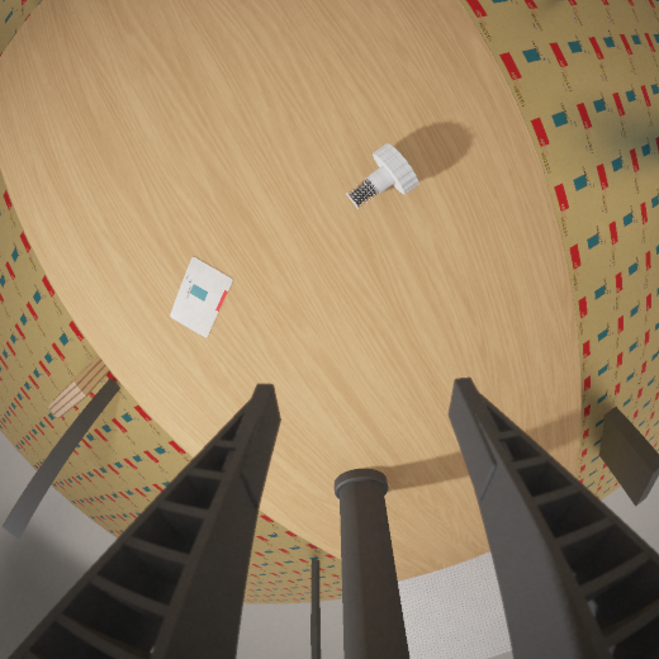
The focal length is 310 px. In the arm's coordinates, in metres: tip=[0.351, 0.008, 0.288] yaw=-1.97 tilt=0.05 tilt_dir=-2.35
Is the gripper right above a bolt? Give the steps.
Bolt: pixel (385, 176)
Spot straight below the gripper: (343, 235)
Error right in the picture: about 0.038 m
Error up in the picture: about 0.058 m
Picture right, in the arm's axes = (cos(yaw), sin(yaw)) = (cos(-1.97), sin(-1.97)) = (-0.389, -0.921)
Picture up, in the arm's axes = (-sin(yaw), cos(yaw)) = (0.921, -0.389)
Move = error right * picture right + error up * picture up = 0.038 * (-0.389, -0.921) + 0.058 * (0.921, -0.389) = (0.039, -0.058) m
Target = tip + move = (0.351, 0.008) + (0.039, -0.058) = (0.390, -0.050) m
Length of the move = sqrt(0.039^2 + (-0.058)^2) = 0.070 m
Lined up (within 0.02 m)? 0.070 >= 0.02, so no
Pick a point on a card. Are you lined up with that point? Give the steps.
Card: pixel (200, 297)
Spot straight below the gripper: (343, 235)
Error right in the picture: about -0.164 m
Error up in the picture: about -0.058 m
Picture right, in the arm's axes = (cos(yaw), sin(yaw)) = (cos(-1.97), sin(-1.97)) = (-0.389, -0.921)
Picture up, in the arm's axes = (-sin(yaw), cos(yaw)) = (0.921, -0.389)
Move = error right * picture right + error up * picture up = -0.164 * (-0.389, -0.921) + (-0.058) * (0.921, -0.389) = (0.010, 0.174) m
Target = tip + move = (0.351, 0.008) + (0.010, 0.174) = (0.361, 0.182) m
Length of the move = sqrt(0.010^2 + 0.174^2) = 0.174 m
Lined up (within 0.02 m)? 0.174 >= 0.02, so no
